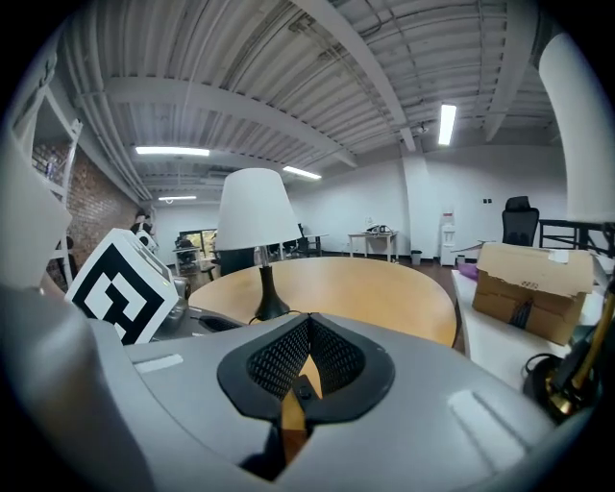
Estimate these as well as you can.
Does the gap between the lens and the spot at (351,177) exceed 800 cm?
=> No
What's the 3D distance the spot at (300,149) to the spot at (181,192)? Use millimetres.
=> About 4373 mm
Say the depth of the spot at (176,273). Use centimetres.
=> About 338 cm
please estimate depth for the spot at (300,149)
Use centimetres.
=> About 341 cm
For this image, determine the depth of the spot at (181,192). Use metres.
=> About 3.98 m
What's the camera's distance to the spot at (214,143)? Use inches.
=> About 98 in
